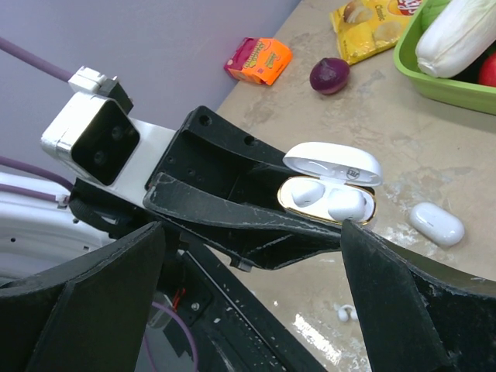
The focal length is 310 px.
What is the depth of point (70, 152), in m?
0.152
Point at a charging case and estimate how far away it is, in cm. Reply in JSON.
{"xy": [339, 167], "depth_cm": 15.2}
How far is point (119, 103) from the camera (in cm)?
18.6
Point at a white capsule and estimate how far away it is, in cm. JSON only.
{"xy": [443, 228], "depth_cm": 37.8}
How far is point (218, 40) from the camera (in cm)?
76.0
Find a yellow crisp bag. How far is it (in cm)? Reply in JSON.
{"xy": [369, 26], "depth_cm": 59.4}
